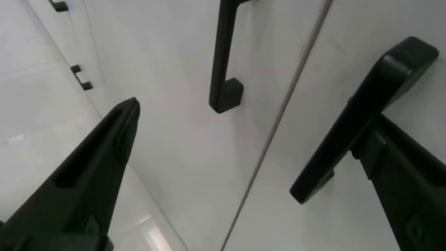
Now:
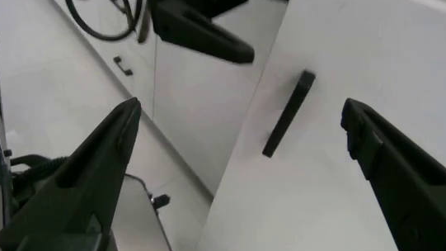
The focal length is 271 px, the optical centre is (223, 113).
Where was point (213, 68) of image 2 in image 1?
[153, 96]
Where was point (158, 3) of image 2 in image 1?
out of view
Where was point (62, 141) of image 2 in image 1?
[15, 174]
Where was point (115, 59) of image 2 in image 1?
[73, 69]
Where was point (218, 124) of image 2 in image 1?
[177, 176]
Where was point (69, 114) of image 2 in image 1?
[29, 137]
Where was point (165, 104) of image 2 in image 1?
hidden
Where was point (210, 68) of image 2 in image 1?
[150, 96]
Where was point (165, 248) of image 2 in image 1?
out of view
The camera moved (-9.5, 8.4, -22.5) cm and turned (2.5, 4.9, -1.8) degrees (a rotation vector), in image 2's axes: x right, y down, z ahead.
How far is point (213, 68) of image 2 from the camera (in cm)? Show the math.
Same point in image 1: (153, 96)
Lens distortion: small
With the camera's turn undone = (153, 96) rotated by (-2.5, -4.9, 1.8) degrees = (128, 105)
Disparity in x = 128 - 213 = -85 px
Pixels from centre = 128 - 223 = -95 px
Depth = (focal length * move right - pixels from centre * move ahead) / disparity = (271 * (-9.5) - (-95) * (-22.5)) / (-85) = (-2574.5 - 2137.5) / (-85) = -4712 / (-85) = 55.4 cm
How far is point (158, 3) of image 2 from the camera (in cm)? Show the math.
Same point in image 1: out of view, so can't triangulate
Depth: about 19.1 cm
